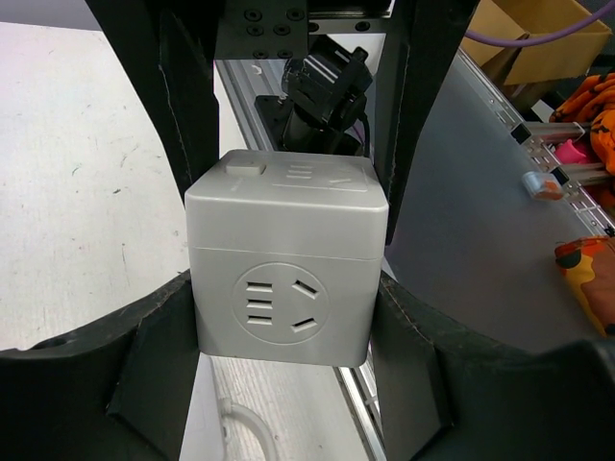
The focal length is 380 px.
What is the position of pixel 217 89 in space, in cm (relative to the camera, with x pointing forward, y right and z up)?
(50.9, -11.2, 19.6)

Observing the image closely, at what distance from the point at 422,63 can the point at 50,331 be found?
1.040 ft

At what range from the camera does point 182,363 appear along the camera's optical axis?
0.250 feet

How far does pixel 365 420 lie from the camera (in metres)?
0.082

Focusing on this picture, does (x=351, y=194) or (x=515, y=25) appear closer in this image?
(x=351, y=194)

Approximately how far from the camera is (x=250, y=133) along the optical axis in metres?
0.479

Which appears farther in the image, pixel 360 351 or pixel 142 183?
pixel 142 183

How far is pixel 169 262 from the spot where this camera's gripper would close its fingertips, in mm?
232

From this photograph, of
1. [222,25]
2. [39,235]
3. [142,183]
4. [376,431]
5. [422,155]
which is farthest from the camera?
[422,155]

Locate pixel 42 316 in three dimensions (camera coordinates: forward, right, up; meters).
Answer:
(0.292, -0.201, -0.064)

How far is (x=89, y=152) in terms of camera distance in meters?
0.389

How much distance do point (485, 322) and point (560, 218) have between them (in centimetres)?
30.1

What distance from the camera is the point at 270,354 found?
125mm

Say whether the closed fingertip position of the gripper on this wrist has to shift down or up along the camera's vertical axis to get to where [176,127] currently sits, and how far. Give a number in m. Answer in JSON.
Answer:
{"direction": "up", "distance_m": 0.049}

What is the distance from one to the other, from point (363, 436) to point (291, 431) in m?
0.249

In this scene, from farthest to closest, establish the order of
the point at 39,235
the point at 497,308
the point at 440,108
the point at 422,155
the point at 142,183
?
the point at 440,108
the point at 422,155
the point at 497,308
the point at 142,183
the point at 39,235

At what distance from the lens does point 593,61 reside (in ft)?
3.463

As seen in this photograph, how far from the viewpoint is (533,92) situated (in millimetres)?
1054

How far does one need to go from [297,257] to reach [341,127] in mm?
313

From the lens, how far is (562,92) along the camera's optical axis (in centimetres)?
108.2

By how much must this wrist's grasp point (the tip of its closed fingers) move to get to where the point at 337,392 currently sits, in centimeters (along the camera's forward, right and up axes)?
(18.5, 3.9, -12.4)

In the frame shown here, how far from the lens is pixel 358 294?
114 millimetres

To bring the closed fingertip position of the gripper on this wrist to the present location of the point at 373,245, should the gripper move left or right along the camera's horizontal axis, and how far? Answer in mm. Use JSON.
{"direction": "right", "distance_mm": 26}

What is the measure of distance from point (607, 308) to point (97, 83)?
0.677 metres

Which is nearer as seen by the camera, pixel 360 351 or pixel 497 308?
pixel 360 351

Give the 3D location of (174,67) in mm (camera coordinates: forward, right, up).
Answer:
(105, -35, 47)

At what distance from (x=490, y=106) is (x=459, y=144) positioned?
19.5 cm
